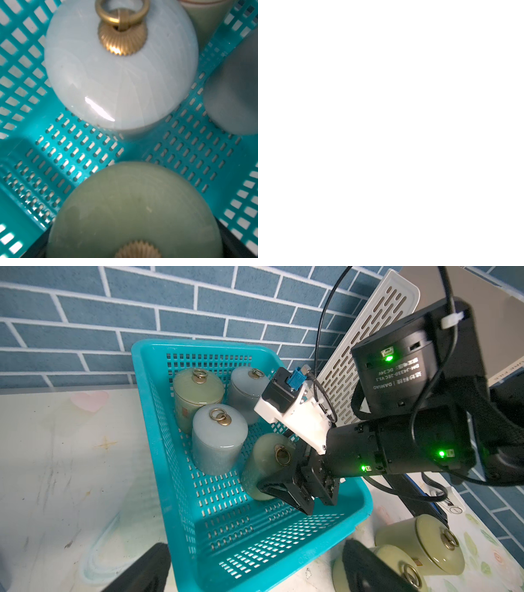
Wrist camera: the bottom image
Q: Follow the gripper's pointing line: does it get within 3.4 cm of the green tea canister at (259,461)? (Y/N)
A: N
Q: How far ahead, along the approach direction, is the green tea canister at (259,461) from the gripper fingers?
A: 15.1 cm
